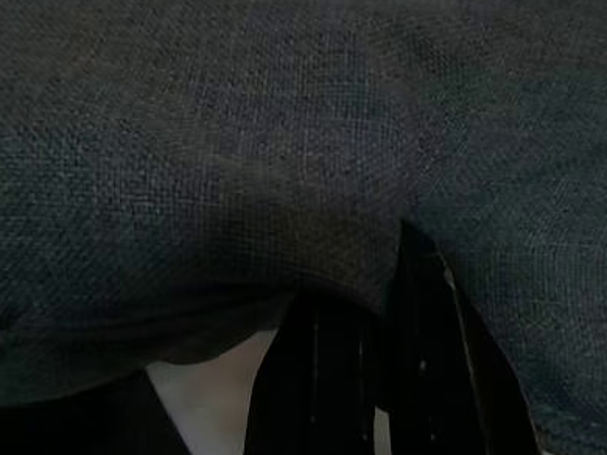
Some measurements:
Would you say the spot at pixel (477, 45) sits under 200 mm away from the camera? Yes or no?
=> Yes
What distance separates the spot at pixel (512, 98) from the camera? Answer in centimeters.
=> Roughly 10.7 cm from the viewpoint.
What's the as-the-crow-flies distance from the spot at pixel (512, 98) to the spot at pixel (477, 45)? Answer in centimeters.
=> Close to 1.1 cm.
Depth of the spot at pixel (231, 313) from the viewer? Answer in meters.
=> Depth: 0.090 m.
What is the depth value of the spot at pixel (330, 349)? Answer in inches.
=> Its depth is about 3.1 in.
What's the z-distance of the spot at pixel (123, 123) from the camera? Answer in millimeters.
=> 83 mm from the camera.
